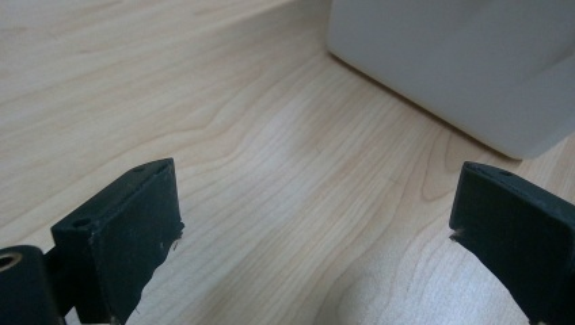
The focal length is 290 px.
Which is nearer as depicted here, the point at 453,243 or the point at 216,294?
the point at 216,294

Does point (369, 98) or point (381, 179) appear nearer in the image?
point (381, 179)

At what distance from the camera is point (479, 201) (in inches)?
3.24

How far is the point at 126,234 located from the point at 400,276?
113 millimetres

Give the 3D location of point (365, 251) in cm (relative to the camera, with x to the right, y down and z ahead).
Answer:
(3.7, 4.1, 13.5)

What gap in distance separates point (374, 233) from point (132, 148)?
5.28 inches

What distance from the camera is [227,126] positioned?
0.570 feet

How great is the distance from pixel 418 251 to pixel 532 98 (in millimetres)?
96

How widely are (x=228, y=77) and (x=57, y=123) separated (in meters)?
0.103

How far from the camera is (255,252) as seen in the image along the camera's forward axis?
0.428ft

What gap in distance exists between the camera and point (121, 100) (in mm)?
179

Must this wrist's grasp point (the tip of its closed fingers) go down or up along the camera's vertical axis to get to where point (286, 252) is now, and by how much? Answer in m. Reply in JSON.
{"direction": "down", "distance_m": 0.034}

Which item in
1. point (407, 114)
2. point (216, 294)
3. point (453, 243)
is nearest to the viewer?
point (216, 294)

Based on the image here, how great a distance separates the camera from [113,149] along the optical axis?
0.516 ft

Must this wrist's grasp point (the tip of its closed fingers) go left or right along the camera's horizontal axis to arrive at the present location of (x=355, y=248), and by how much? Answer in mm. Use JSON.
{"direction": "right", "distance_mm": 22}

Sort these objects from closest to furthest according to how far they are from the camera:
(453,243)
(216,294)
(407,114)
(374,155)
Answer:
(216,294) → (453,243) → (374,155) → (407,114)

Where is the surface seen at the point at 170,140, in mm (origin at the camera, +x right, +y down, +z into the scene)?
(-65, -12, 164)

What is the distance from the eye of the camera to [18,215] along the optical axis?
0.132 metres

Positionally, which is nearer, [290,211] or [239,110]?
[290,211]

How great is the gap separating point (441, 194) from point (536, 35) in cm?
8.4

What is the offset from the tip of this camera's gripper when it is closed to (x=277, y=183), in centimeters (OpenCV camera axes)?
(-1.5, 0.4, 4.1)

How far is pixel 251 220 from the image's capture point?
13.9cm

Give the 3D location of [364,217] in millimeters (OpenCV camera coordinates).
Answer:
(39, 27, 145)

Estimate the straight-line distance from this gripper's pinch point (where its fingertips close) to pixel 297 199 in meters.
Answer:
0.038

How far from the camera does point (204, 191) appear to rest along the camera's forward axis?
0.481 ft

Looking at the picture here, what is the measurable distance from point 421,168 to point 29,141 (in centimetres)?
21.6

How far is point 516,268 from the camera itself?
0.072 metres
